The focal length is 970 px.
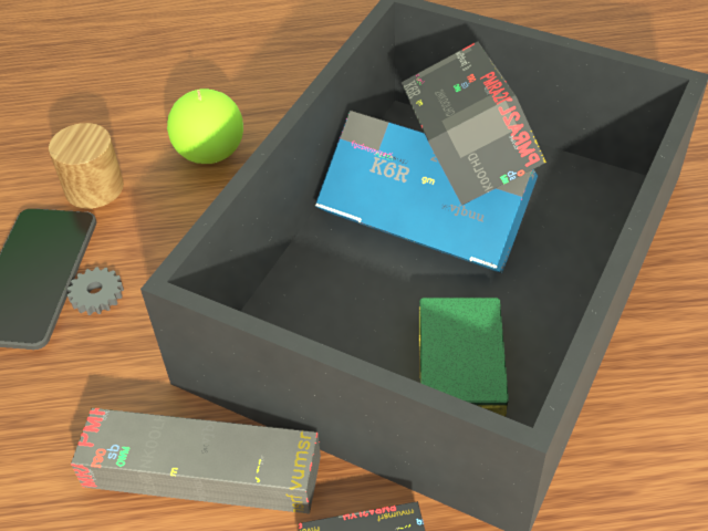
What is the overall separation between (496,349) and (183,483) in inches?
10.00

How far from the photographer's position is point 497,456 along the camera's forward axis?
24.36 inches

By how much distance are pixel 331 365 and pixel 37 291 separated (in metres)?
0.326

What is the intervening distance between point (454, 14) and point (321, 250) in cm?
24.7

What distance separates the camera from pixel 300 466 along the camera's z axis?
2.245 feet

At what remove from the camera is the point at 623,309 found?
2.641 feet

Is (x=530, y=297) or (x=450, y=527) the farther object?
(x=530, y=297)

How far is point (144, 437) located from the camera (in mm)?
704

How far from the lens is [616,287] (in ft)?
2.204

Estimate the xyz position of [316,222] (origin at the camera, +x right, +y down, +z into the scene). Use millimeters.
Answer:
(-34, -39, 883)

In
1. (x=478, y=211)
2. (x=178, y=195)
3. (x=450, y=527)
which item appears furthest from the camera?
(x=178, y=195)

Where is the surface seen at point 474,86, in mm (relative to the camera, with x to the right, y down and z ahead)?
(94, -140, 761)

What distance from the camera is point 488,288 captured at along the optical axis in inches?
32.51

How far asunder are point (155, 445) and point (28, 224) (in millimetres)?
295

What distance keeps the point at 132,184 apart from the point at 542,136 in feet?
1.295

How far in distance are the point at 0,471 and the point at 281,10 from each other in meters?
0.608

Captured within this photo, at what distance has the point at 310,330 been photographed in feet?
2.636

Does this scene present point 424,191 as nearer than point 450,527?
No

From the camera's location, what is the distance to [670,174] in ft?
2.578

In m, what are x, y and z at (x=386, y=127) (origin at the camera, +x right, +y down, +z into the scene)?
(0.028, -0.119, 0.845)

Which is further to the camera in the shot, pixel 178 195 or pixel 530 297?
pixel 178 195

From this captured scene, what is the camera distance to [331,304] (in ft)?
2.691

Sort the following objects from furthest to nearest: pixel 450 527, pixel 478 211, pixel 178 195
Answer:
1. pixel 178 195
2. pixel 478 211
3. pixel 450 527
